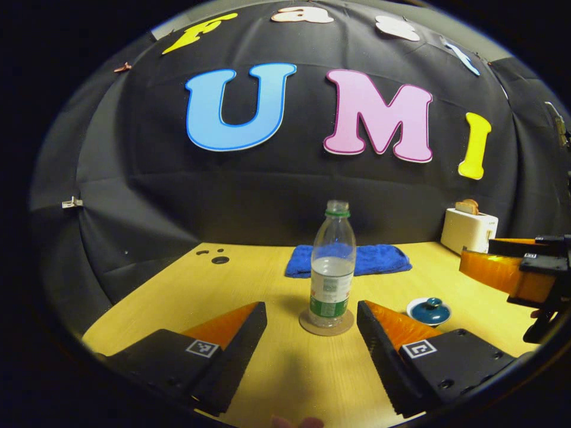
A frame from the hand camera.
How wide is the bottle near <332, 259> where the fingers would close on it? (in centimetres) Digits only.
5.7
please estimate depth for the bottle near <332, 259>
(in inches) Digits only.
9.3
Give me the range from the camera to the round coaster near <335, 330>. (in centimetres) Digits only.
26.3
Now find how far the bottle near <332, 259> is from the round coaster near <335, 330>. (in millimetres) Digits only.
152
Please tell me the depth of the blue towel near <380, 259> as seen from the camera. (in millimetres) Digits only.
500
